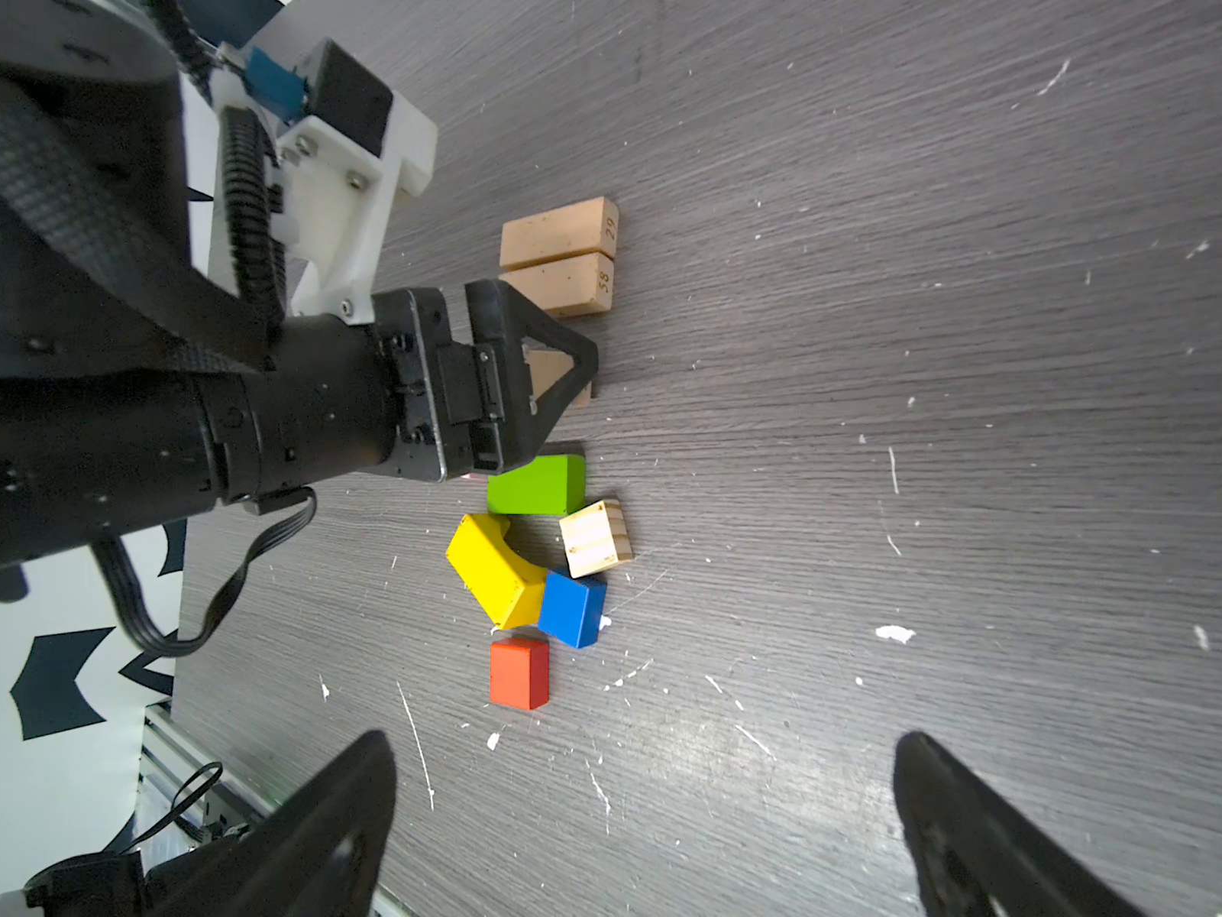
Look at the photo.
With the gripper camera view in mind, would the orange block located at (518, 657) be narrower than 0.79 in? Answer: No
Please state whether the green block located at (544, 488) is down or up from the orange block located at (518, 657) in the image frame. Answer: Up
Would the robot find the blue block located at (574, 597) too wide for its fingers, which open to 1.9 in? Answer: No
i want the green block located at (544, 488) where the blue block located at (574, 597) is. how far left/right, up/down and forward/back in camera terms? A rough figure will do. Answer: 1 in to the right / 2 in down / 1 in back
